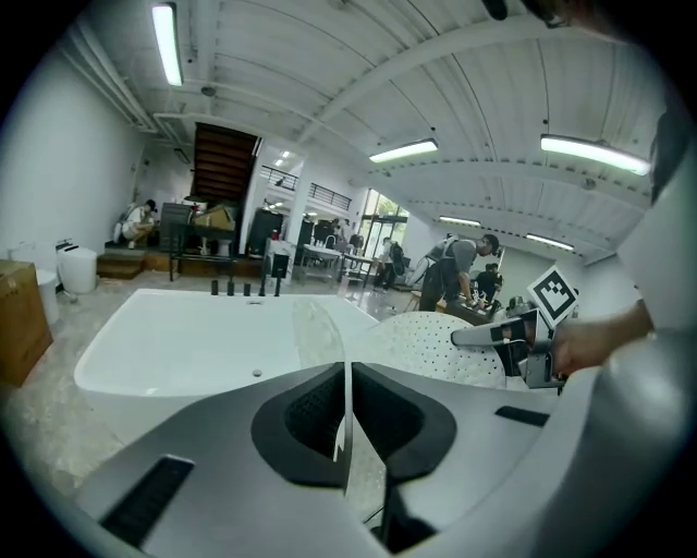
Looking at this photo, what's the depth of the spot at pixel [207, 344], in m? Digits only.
0.504

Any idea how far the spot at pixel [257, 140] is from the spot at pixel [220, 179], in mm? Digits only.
1488

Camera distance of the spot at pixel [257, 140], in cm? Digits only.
272.1

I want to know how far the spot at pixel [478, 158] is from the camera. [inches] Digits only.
72.2

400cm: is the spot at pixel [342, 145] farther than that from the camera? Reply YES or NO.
NO

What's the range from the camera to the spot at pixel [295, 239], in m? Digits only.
3.281

